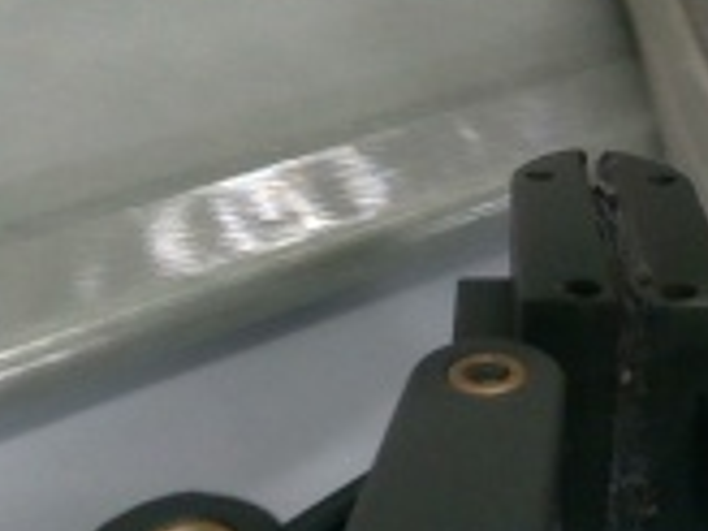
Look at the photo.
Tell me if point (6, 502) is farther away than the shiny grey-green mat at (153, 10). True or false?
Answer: false
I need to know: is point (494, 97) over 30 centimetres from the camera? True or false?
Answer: false
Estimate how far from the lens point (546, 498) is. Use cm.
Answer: 6.2 centimetres
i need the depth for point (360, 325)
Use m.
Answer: 0.140 metres
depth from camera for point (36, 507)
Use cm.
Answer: 12.9 centimetres
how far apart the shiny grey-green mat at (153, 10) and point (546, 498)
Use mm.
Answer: 124 millimetres
